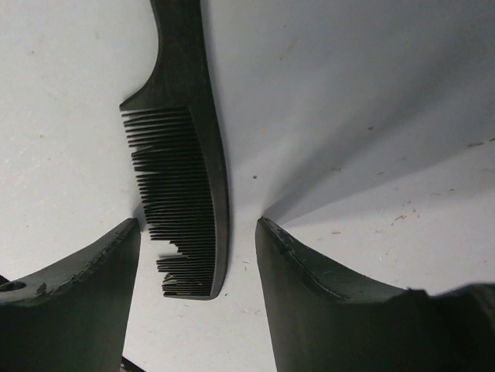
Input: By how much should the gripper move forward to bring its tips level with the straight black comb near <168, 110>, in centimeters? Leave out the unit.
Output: 1.4
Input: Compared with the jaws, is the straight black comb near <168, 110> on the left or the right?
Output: left
